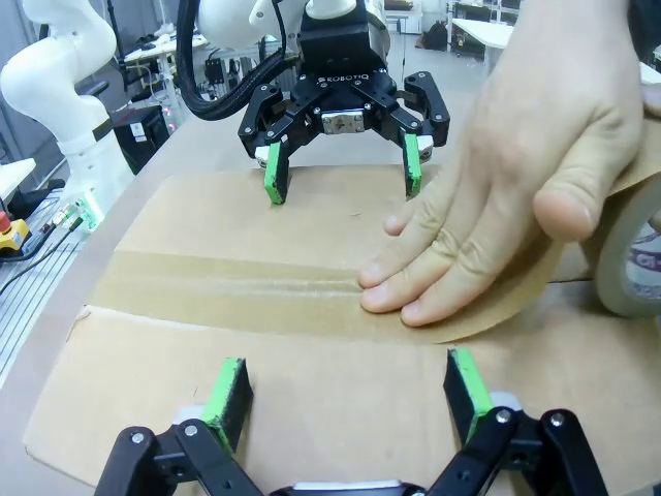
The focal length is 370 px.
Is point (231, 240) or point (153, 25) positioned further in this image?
point (153, 25)

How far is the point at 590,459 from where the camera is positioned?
66 millimetres

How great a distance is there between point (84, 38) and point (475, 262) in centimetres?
69.2

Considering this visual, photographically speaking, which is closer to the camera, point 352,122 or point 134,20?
point 352,122

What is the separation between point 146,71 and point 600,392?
3.87 metres

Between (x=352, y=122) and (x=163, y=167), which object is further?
(x=163, y=167)

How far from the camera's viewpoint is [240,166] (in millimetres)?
500

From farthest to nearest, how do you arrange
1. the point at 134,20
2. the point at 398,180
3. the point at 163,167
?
the point at 134,20 → the point at 163,167 → the point at 398,180

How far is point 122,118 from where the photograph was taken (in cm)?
181.2

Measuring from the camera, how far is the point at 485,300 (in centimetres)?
17.5

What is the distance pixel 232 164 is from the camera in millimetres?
506

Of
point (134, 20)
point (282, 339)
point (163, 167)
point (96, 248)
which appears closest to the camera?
point (282, 339)

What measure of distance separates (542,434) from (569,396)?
73 mm

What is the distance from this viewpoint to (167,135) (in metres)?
2.00

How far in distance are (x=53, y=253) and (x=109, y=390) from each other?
61.8 cm

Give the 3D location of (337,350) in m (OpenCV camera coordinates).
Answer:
(0.002, 0.044, 0.173)

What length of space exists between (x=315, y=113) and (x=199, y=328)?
6.83 inches

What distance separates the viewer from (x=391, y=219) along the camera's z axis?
0.742 feet

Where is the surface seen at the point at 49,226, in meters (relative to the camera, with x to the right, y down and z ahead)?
(-0.619, -0.069, 0.646)

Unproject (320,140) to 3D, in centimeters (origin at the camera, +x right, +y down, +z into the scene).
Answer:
(-1.8, -17.6, 53.7)

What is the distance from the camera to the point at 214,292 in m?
0.22

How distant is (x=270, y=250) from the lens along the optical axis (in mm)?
234

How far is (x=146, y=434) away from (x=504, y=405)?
0.10m
